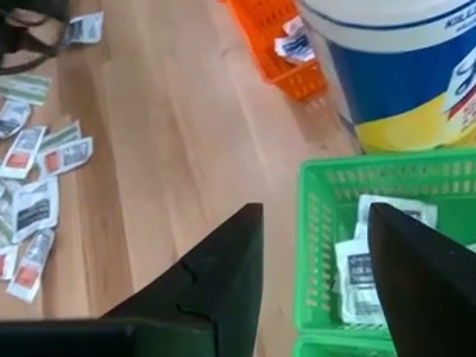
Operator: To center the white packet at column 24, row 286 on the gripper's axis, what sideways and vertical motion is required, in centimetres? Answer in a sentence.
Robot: Shift 23.7 cm left and 20.7 cm down.
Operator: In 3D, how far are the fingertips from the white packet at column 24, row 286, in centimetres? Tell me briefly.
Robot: Estimated at 39.1 cm.
